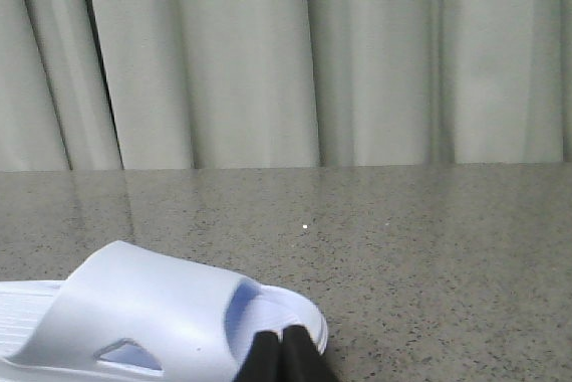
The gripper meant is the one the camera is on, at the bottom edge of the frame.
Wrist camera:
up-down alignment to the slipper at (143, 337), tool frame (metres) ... down by 0.05
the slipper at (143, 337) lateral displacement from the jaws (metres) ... left by 0.06
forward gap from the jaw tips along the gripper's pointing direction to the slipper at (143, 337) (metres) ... 0.09
